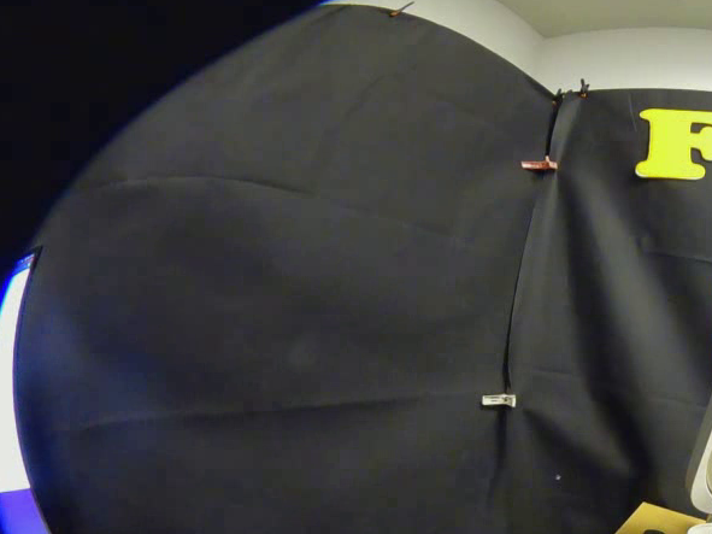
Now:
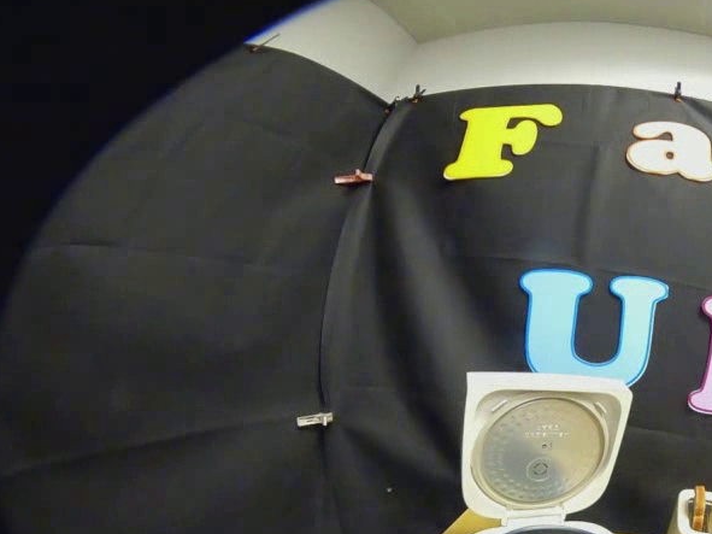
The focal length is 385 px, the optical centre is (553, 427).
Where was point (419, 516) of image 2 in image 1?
[584, 508]
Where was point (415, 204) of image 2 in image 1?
[607, 197]
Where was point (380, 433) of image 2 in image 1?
[561, 420]
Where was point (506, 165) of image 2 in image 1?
[698, 169]
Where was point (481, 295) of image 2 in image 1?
[677, 294]
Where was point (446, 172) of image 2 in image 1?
[638, 170]
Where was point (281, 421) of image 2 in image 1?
[465, 397]
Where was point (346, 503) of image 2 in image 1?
[512, 487]
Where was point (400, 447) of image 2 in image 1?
[580, 436]
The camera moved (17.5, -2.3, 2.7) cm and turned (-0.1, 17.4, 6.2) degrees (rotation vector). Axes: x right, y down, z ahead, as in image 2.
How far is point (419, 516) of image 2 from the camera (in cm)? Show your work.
Same point in image 1: (584, 508)
Lens distortion: too large to triangulate
Depth by eye ≈ 99.3 cm
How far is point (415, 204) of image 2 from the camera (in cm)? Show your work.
Same point in image 1: (607, 197)
Lens distortion: too large to triangulate
Depth by eye ≈ 79.8 cm
